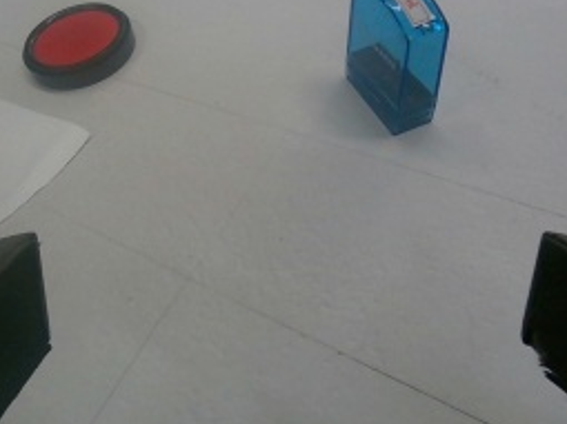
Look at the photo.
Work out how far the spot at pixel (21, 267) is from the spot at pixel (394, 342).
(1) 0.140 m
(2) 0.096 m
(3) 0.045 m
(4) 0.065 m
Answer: (1) 0.140 m
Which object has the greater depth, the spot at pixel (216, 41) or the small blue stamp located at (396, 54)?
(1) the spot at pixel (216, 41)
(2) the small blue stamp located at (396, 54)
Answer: (1) the spot at pixel (216, 41)
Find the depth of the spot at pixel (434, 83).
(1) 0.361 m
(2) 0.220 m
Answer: (2) 0.220 m
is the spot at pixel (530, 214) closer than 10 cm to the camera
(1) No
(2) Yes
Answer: (1) No
